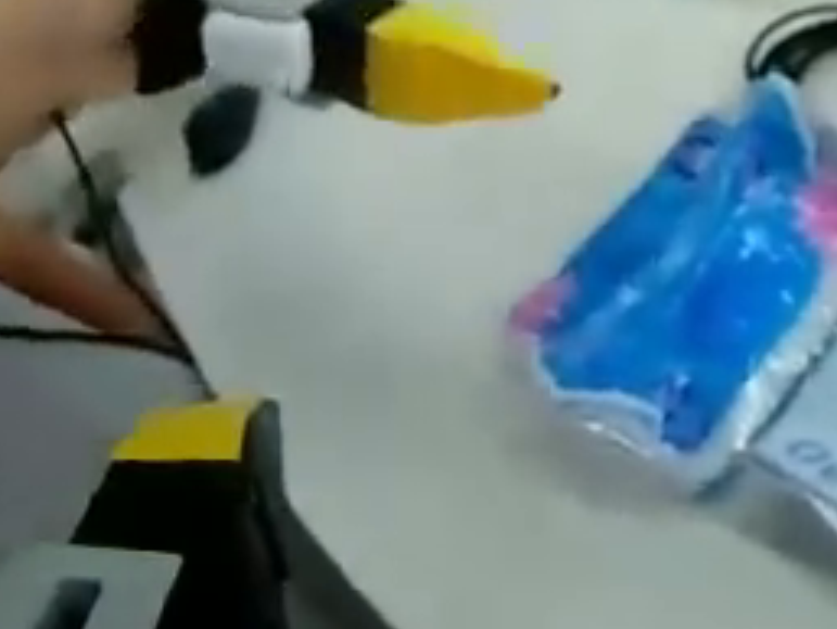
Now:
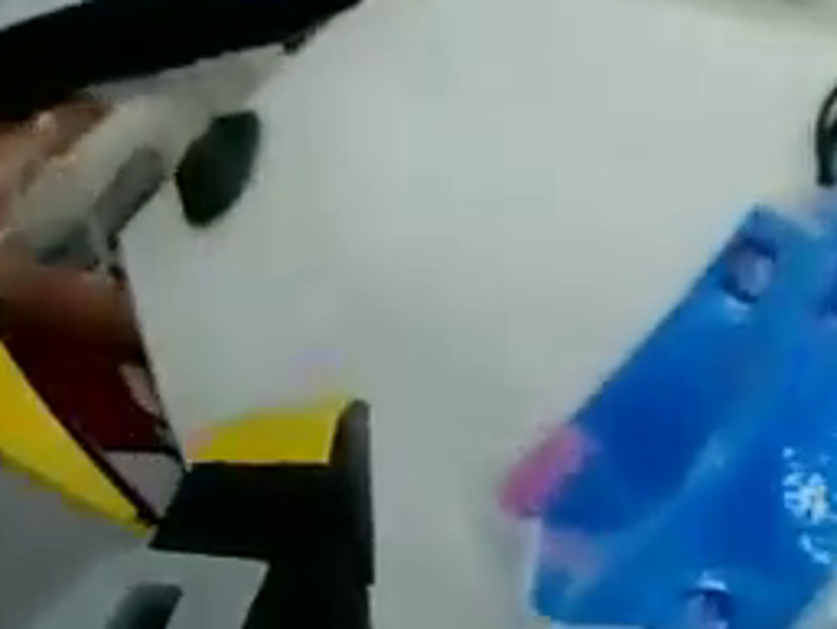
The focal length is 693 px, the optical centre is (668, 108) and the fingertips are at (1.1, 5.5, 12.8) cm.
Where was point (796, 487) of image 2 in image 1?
[735, 304]
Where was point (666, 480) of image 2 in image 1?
[636, 304]
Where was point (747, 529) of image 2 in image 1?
[699, 333]
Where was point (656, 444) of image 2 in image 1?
[628, 280]
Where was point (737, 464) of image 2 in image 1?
[690, 290]
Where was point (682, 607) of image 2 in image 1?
[652, 391]
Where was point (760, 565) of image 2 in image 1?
[710, 356]
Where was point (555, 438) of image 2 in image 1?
[547, 286]
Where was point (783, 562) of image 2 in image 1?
[727, 356]
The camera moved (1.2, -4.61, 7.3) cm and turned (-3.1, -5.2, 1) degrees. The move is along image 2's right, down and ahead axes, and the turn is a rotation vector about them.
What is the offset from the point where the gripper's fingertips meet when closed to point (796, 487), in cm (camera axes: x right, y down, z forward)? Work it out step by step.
Match in image 1: (735, 304)
Lens distortion: too large to triangulate
Depth ≈ 15.1 cm
Right of the camera ≈ 3.2 cm
Down from the camera ≈ 9.4 cm
From the fingertips = (right, down, depth) - fingertips = (3.2, 9.4, 15.1) - (1.1, 5.5, 12.8) = (2.1, 3.9, 2.3) cm
Between the fingers? no
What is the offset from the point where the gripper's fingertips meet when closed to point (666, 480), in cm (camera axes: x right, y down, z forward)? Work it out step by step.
Match in image 1: (636, 304)
Lens distortion: too large to triangulate
Depth ≈ 14.7 cm
Right of the camera ≈ -0.1 cm
Down from the camera ≈ 8.8 cm
From the fingertips = (right, down, depth) - fingertips = (-0.1, 8.8, 14.7) - (1.1, 5.5, 12.8) = (-1.2, 3.3, 1.9) cm
Between the fingers? no
